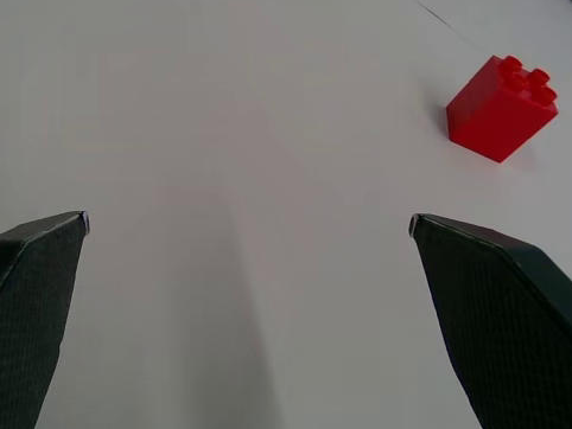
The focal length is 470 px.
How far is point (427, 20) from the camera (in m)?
0.338
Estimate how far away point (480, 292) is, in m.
0.074
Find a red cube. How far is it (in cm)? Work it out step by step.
Position in the image: (502, 106)
Edges: (471, 79), (530, 138)
Apparent span = √((530 − 471)² + (138 − 79)²) = 83 px
Real span ≈ 4.2 cm
Distance = focal length × real span / apparent span = 470 × 4.2 / 83 = 23.8 cm
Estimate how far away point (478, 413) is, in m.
0.075
